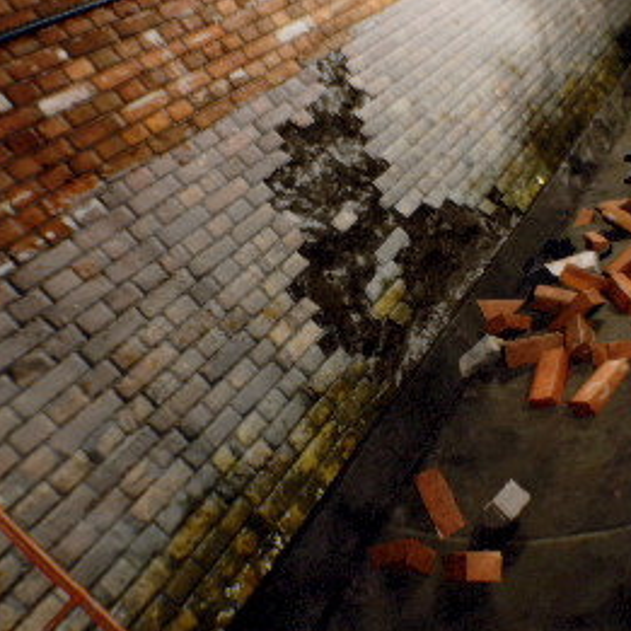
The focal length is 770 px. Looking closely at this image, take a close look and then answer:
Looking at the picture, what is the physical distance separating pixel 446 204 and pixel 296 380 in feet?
5.64

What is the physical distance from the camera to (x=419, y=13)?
5.40m

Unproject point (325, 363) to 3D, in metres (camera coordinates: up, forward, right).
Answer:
(-0.21, 3.60, 0.07)

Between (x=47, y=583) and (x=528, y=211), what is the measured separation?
139 inches

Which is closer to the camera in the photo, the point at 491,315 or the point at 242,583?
the point at 242,583

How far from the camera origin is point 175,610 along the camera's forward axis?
2.83m

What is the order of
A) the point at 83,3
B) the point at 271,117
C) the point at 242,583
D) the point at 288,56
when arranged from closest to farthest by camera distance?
the point at 242,583 → the point at 83,3 → the point at 271,117 → the point at 288,56

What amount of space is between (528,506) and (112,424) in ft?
5.20

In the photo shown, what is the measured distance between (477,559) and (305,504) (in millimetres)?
872

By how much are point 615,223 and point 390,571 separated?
8.58 feet

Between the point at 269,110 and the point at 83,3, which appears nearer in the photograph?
the point at 83,3

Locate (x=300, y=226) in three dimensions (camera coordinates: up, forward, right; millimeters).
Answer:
(462, 3907, -52)

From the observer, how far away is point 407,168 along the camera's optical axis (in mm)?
4575

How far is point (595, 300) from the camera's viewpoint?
3.74 metres

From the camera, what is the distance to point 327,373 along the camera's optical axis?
3.59 metres

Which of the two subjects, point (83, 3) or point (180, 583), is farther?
point (83, 3)

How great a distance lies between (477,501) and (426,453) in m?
0.44

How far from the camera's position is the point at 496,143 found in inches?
206

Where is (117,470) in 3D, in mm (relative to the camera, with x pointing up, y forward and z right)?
(-545, 2932, -692)

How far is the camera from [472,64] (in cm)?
552

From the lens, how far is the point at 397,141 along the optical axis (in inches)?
182

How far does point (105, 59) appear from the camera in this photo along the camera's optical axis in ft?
12.0

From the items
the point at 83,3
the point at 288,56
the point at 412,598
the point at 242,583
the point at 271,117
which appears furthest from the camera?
the point at 288,56
